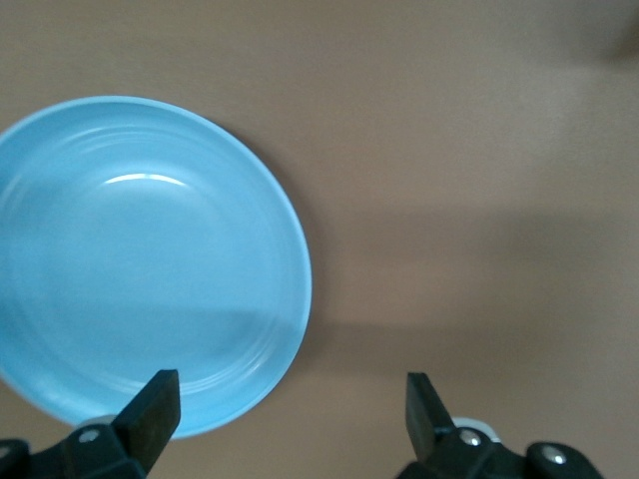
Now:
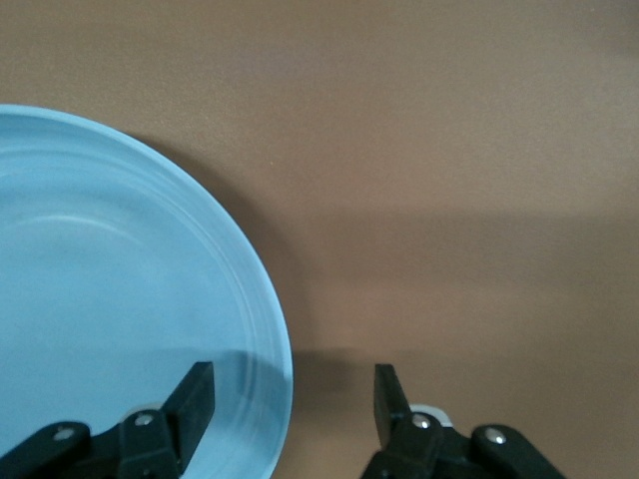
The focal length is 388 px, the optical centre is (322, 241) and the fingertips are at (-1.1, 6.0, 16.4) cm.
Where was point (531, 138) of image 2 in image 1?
[479, 133]
